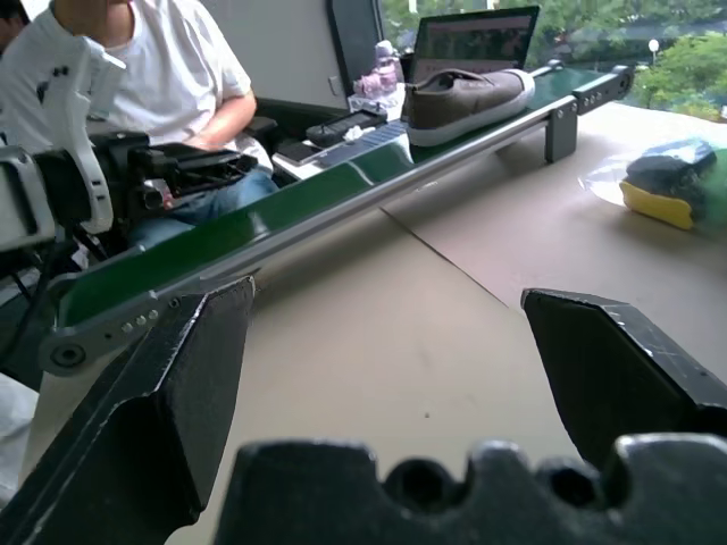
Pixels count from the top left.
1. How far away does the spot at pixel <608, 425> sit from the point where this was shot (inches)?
2.9 in
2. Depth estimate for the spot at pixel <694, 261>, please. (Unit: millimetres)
348 mm
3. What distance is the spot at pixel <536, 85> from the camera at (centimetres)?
54.1 cm
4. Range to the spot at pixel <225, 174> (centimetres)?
43.3 cm
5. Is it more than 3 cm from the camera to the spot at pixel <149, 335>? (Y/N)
Y
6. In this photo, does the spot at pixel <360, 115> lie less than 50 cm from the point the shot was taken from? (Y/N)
N
